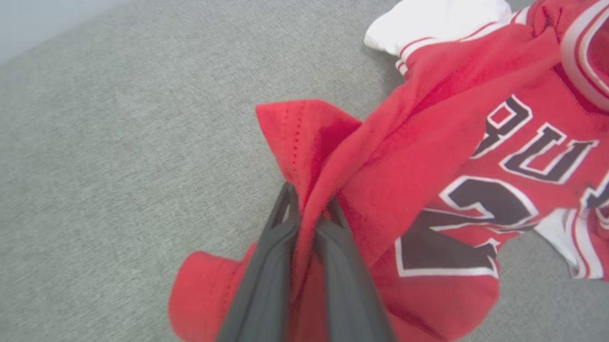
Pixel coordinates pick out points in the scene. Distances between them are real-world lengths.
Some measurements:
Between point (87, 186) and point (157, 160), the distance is 48 millimeters.
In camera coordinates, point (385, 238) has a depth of 107 millimeters.
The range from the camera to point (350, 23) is 220 millimeters.
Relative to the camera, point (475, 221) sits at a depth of 124 millimeters.
